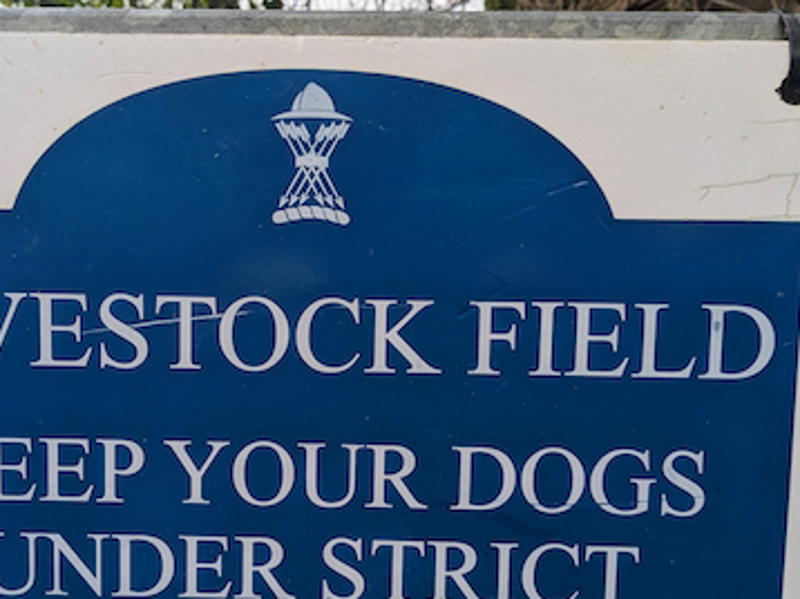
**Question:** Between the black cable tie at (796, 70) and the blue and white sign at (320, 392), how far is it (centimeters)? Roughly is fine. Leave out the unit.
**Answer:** 23

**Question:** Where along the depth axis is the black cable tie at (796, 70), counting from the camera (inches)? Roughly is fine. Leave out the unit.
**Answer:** 15

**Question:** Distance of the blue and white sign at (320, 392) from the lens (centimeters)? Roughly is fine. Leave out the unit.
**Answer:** 38

